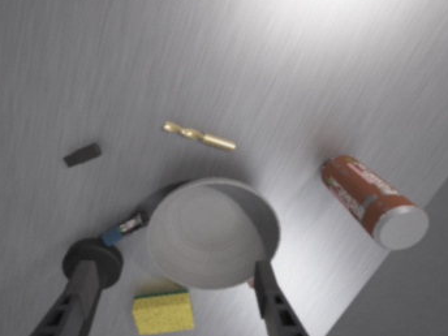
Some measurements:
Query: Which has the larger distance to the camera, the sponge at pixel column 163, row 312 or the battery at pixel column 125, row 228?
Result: the sponge
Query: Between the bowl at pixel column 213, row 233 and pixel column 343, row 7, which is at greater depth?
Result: the bowl at pixel column 213, row 233
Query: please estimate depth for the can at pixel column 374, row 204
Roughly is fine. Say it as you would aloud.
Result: thirteen inches
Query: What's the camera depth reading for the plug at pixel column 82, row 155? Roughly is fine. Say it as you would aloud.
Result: fourteen inches
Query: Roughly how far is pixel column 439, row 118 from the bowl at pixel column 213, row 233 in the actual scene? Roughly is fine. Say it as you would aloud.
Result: thirteen inches
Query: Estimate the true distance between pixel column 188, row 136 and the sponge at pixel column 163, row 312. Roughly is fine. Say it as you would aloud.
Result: twelve inches
